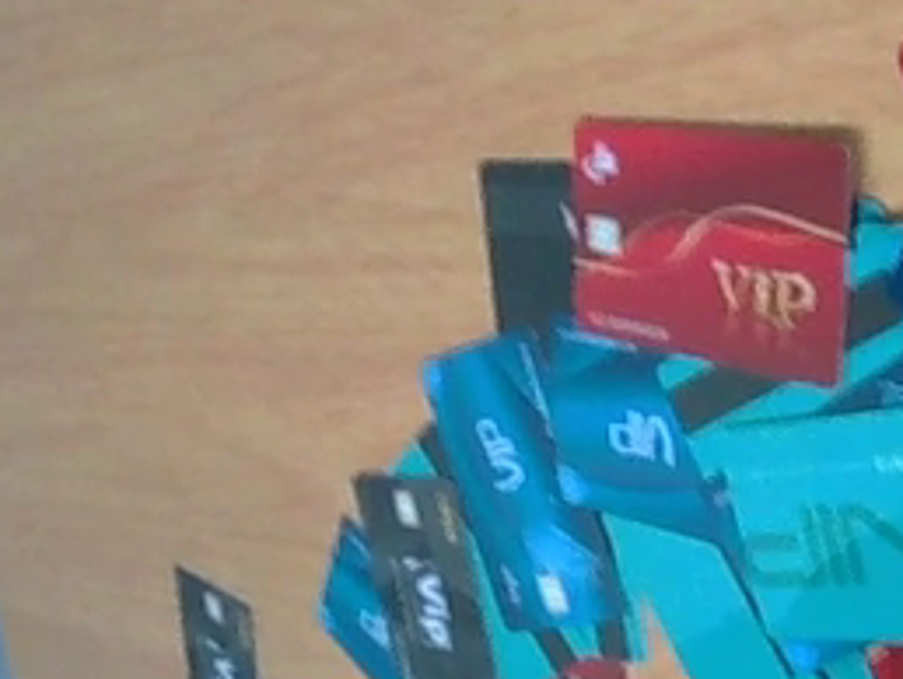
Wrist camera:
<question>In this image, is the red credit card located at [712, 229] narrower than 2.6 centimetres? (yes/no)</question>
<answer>No</answer>
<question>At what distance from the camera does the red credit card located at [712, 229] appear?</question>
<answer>32 centimetres</answer>
